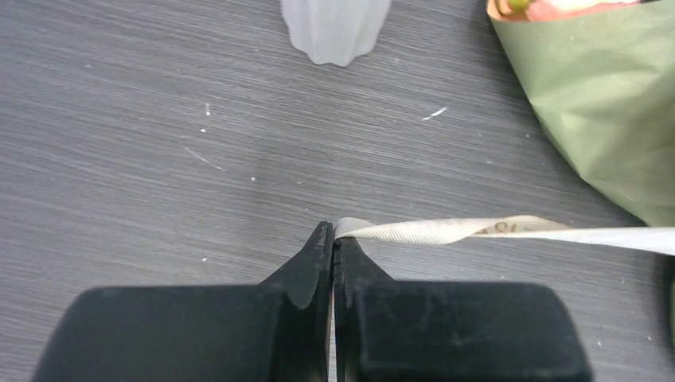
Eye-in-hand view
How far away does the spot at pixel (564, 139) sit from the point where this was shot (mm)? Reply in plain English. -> About 263 mm.
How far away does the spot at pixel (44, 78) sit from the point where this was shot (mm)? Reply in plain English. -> Depth: 268 mm.
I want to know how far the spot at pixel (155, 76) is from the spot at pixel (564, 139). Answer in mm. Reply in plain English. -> It comes to 326 mm.
